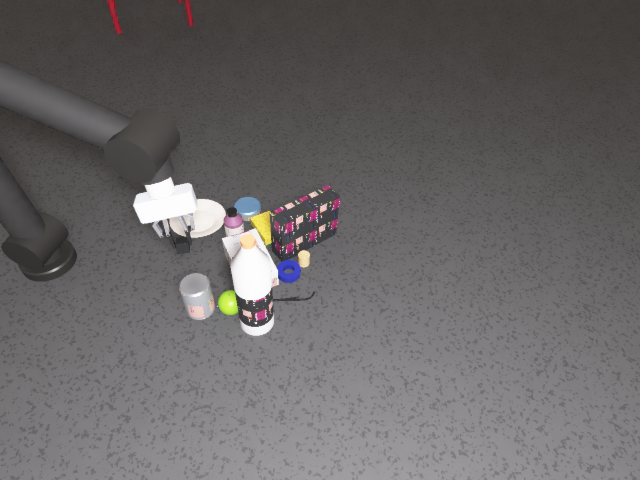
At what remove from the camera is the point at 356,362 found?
1052 mm

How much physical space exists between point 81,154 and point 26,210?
1.891 feet

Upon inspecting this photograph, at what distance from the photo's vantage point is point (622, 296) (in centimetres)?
122.6

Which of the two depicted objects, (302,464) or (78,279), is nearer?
(302,464)

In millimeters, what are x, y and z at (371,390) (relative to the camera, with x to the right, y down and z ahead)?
(120, 352, 1006)

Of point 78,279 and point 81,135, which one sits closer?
point 81,135

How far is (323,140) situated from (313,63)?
2.190ft

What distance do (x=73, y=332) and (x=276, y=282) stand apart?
522mm

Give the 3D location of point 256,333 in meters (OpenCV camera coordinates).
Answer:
(-0.160, 0.236, 1.084)

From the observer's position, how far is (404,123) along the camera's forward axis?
70.91 inches

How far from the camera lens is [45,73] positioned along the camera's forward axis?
6.438 ft

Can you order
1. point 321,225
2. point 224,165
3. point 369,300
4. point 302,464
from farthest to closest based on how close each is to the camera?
point 224,165, point 321,225, point 369,300, point 302,464

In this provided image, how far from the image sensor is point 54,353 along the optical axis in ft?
3.397

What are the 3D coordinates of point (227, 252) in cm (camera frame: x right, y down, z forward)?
(-25.9, 3.5, 120.2)

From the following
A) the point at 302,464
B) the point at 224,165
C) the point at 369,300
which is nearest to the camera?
the point at 302,464

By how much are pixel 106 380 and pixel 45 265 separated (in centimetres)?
40.1

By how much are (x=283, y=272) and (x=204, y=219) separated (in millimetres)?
341

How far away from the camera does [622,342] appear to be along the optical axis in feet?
3.682

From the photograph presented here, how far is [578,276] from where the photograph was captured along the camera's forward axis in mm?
1270

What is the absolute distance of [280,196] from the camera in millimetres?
1456

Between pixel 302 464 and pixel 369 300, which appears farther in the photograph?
pixel 369 300

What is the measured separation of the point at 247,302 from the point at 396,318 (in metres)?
0.407

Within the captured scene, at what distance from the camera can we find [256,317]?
1.031 m
